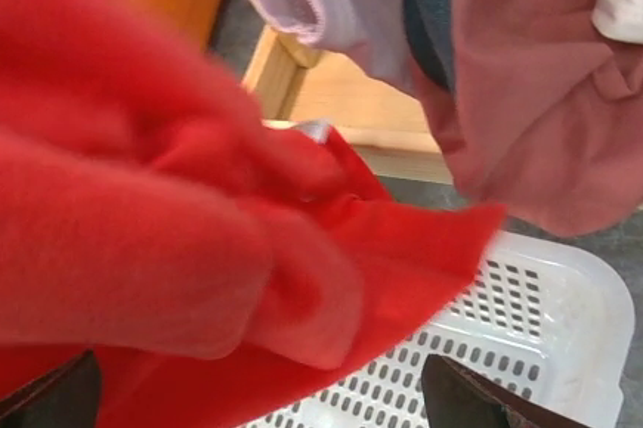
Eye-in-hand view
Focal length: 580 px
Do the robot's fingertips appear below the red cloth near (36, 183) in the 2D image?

Yes.

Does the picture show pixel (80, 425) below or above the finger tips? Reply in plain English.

In the picture, pixel (80, 425) is below the finger tips.

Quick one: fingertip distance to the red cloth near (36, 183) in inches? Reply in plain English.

2.7 in.

